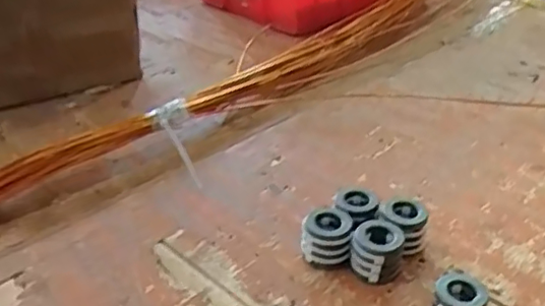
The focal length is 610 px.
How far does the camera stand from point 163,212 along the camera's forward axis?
0.677 metres

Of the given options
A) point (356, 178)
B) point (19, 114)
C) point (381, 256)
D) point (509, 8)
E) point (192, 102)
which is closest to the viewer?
point (381, 256)

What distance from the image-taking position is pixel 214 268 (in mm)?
599

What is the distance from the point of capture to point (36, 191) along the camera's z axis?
0.712m

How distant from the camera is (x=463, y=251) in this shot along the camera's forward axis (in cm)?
61.9

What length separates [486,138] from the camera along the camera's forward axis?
805 mm

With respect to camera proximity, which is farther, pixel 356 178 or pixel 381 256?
pixel 356 178

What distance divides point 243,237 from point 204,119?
23.8cm

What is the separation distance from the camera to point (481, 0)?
4.127 feet

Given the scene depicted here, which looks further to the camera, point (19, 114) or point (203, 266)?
point (19, 114)

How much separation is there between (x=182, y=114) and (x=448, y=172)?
1.155 ft

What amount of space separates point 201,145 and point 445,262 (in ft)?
1.162

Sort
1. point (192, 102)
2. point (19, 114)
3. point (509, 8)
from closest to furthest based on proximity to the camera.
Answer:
point (192, 102) → point (19, 114) → point (509, 8)

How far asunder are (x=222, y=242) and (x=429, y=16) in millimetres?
810

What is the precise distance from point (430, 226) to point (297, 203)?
150mm

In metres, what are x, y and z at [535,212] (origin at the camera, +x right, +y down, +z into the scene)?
(0.298, 0.068, 0.673)

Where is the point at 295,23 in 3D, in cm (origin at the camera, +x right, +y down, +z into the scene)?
(4.3, -24.3, 114.2)

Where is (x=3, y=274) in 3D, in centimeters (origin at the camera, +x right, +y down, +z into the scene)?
(-26.3, 11.9, 60.4)

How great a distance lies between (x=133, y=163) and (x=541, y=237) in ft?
1.631

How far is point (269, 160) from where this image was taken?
0.762 meters

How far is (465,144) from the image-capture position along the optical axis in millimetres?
800

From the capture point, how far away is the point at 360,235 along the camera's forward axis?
0.577 metres

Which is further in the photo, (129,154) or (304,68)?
(304,68)
